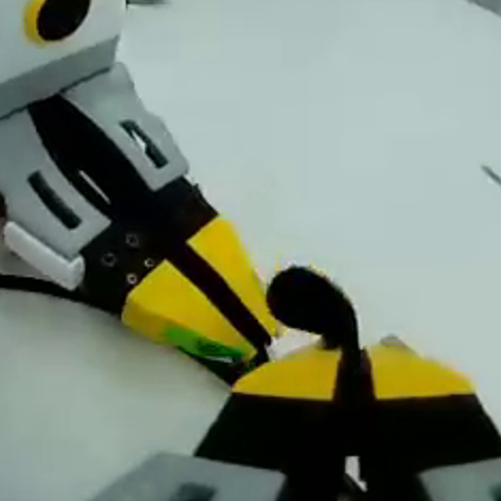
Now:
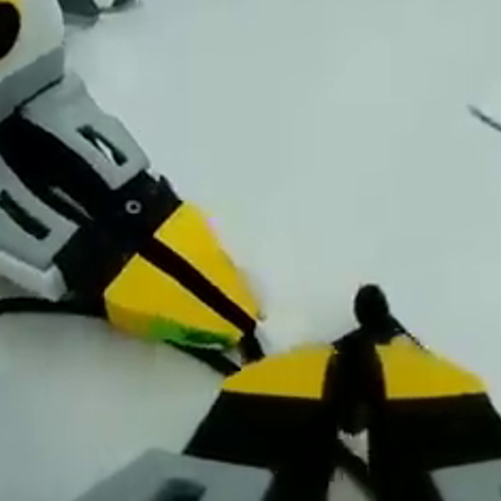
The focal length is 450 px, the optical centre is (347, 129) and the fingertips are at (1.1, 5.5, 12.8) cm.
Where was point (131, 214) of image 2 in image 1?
[165, 218]
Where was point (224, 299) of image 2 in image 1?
[247, 315]
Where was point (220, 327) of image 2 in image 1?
[235, 342]
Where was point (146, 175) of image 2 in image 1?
[183, 181]
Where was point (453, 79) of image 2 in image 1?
[468, 135]
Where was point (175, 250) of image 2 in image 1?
[208, 261]
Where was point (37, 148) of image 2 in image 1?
[77, 133]
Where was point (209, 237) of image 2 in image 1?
[242, 254]
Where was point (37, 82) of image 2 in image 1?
[88, 67]
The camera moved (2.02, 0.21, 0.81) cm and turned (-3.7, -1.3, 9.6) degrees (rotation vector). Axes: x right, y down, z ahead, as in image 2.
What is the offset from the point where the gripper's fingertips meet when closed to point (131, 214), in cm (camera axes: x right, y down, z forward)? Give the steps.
Same point in image 1: (165, 218)
Lens distortion: too large to triangulate
Depth ~ 14.5 cm
Right of the camera ~ -7.7 cm
Down from the camera ~ 3.0 cm
From the fingertips = (right, down, depth) - fingertips = (-7.7, 3.0, 14.5) - (1.1, 5.5, 12.8) = (-8.8, -2.5, 1.7) cm
Between the fingers? no
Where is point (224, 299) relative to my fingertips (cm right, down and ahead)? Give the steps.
Same point in image 1: (247, 315)
Lens distortion: large, but it mostly cancels out here
Corrected for the turn = (247, 315) rotated by (3.7, 1.3, -9.6) degrees = (289, 294)
Parallax in x = 289 - 224 = 65 px
Pixels from centre = 289 - 347 = -58 px
Depth = (focal length * move right - pixels from centre * move ahead) / parallax = (450 * 2.02 - (-58) * 0.81) / 65 = (909 - (-46.98)) / 65 = 955.98 / 65 = 14.7 cm
Right of the camera ~ -4.3 cm
Down from the camera ~ 6.0 cm
From the fingertips = (right, down, depth) - fingertips = (-4.3, 6.0, 14.7) - (1.1, 5.5, 12.8) = (-5.4, 0.5, 1.9) cm
Between the fingers? no
